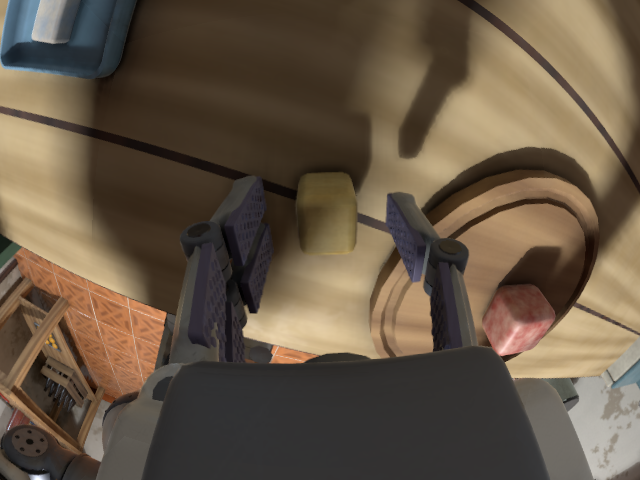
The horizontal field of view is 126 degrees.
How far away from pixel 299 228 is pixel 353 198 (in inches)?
1.19

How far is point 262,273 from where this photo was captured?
13.1cm

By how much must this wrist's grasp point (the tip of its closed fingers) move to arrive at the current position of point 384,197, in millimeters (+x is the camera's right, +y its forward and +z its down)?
(36, 41, -21)

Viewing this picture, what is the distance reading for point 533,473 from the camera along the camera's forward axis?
0.011m

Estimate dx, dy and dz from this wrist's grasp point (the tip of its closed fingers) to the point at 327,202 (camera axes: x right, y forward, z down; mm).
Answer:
(0, 0, -12)

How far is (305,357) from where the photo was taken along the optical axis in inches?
62.67

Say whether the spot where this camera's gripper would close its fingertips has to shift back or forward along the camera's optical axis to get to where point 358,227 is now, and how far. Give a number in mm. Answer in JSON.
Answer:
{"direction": "forward", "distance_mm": 53}

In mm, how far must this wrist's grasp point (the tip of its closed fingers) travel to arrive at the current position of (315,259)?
69

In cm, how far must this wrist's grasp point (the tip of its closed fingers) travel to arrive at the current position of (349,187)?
2.6

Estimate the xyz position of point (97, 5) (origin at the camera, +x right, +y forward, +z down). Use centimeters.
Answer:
(-13.2, 9.4, -14.0)

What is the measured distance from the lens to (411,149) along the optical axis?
0.514 feet

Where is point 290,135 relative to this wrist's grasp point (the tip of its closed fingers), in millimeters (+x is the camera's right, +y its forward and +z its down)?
(-20, 20, -52)

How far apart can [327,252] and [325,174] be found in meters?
0.044

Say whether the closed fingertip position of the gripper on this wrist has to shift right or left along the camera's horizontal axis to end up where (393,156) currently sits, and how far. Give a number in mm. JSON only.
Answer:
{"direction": "right", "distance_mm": 39}

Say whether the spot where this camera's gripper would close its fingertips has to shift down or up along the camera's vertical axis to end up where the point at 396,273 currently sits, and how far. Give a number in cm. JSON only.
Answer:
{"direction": "down", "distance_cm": 2.7}

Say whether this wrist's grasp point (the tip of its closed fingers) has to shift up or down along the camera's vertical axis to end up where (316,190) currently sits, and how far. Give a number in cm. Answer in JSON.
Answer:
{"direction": "up", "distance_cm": 1.9}

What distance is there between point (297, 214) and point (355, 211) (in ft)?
0.091

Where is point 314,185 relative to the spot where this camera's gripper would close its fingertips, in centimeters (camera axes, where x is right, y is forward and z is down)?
(-0.6, 1.2, -2.2)

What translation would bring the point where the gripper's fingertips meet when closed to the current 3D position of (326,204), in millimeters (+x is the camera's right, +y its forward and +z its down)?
(-1, 1, -11)

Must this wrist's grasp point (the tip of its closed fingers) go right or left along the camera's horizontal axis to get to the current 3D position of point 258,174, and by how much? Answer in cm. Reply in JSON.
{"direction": "left", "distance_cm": 4.0}
